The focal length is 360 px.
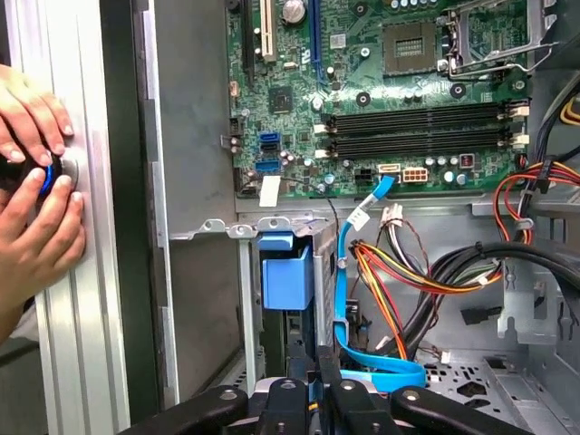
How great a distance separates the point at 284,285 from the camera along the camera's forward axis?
0.19 m

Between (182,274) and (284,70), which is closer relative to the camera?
(182,274)

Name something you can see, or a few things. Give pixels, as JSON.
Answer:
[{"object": "blue flat cable", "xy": [341, 292]}]

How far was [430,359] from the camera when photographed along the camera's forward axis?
32.1 cm

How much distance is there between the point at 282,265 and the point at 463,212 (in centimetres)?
19.7

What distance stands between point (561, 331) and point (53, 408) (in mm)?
530

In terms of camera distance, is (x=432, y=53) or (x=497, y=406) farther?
(x=432, y=53)

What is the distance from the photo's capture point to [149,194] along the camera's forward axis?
0.19 meters

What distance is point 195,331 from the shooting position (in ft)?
0.85

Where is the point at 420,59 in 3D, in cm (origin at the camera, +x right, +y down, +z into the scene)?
(10.8, -13.4, 29.3)

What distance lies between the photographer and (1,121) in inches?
13.62

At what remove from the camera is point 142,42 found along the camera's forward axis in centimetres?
18.3

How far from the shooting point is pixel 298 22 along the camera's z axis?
312 mm

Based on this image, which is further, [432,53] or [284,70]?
[284,70]

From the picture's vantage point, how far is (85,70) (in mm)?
388

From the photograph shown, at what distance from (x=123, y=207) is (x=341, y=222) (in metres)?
0.20

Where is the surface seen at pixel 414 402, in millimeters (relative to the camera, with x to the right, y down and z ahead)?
(35, 51, 101)

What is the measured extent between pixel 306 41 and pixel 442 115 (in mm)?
134
